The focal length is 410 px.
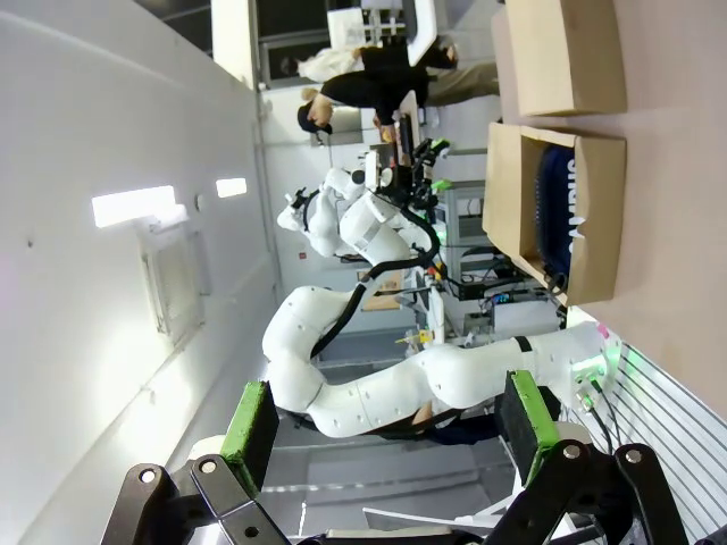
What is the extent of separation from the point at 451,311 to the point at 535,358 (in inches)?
65.53

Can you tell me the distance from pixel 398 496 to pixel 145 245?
3.241 metres

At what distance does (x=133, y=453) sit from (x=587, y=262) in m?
2.387

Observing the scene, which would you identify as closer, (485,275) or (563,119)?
(563,119)

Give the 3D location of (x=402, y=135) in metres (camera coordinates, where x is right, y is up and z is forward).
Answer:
(0.215, 0.802, 2.178)

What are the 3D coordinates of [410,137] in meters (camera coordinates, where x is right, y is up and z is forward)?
(0.244, 0.744, 2.052)

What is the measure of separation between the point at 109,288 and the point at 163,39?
2.106 meters

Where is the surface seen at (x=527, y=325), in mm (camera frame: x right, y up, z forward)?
(967, -256, 2312)

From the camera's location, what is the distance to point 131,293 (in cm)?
223.1

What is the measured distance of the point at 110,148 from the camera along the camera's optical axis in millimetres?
2071

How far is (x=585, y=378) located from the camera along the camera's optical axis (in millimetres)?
770

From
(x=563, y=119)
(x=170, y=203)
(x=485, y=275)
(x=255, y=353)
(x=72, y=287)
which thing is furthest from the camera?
(x=255, y=353)

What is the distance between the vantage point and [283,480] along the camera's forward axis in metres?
3.634

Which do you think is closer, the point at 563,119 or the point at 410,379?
the point at 563,119

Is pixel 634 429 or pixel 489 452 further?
pixel 489 452

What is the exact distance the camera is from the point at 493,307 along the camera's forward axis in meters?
2.334

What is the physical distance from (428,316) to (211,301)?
1991 mm

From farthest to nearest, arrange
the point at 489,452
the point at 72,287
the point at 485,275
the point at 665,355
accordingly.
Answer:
the point at 489,452
the point at 485,275
the point at 72,287
the point at 665,355

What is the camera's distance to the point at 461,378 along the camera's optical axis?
2.477 feet

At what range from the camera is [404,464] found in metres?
4.009

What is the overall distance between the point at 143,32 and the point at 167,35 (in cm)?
43.9

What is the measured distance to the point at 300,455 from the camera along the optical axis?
4.001m

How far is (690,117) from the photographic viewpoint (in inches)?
12.70
